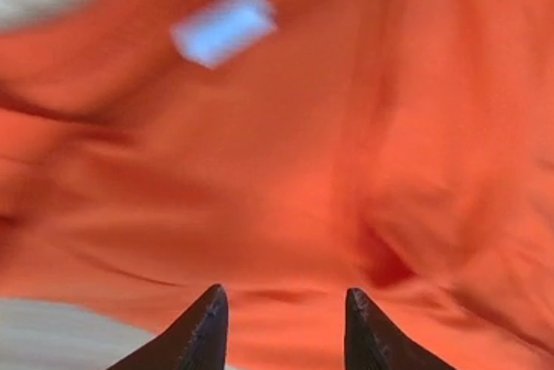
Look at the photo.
How far left/right must the TCP travel to sit in line with the orange cloth @ (436, 143) in centimetres? right by 6.2
How far left/right must the TCP travel to sit in line with the smooth white tag @ (233, 23) in centimetres? left by 1.8
Question for the scene: gripper goes 20 cm ahead in its facing direction — is the smooth white tag @ (233, 23) still beyond it? Answer yes or no. no
Suppose you drive the end effector forward by 20 cm. Would you still come up short of the orange cloth @ (436, 143)? Answer yes or no. no
